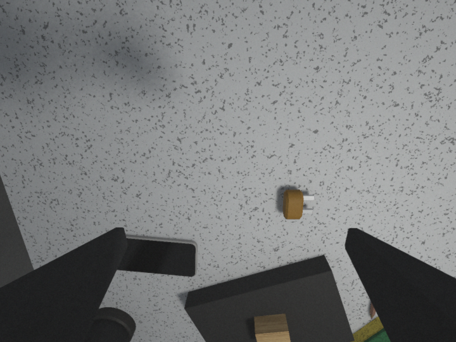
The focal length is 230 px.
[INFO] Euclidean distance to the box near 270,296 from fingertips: 0.31m
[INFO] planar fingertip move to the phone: left 0.12m, down 0.21m
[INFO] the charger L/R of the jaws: right
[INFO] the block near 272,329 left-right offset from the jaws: right 0.06m
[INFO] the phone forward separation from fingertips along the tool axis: 0.20m
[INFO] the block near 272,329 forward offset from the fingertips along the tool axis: 0.15m
